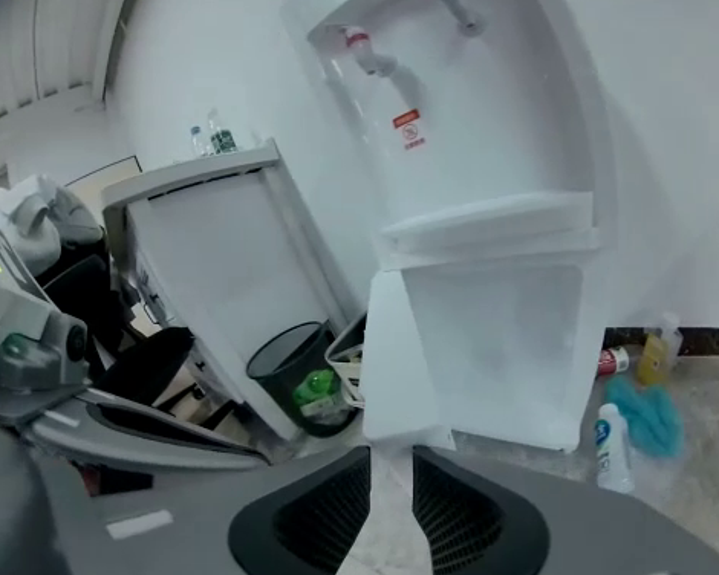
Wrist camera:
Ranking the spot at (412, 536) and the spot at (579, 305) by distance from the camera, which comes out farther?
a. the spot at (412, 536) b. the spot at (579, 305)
a. the spot at (412, 536)
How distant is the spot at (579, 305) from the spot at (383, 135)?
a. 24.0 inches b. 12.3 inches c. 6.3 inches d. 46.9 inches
b. 12.3 inches
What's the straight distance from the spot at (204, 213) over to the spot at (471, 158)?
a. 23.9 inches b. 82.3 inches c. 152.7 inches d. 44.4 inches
a. 23.9 inches
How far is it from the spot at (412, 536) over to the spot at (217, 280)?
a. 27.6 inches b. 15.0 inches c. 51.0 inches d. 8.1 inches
a. 27.6 inches
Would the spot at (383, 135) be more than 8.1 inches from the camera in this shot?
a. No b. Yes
b. Yes
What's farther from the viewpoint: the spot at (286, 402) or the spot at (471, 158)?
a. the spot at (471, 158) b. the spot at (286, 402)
b. the spot at (286, 402)
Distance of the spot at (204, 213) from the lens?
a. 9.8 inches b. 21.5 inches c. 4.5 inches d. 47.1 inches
b. 21.5 inches
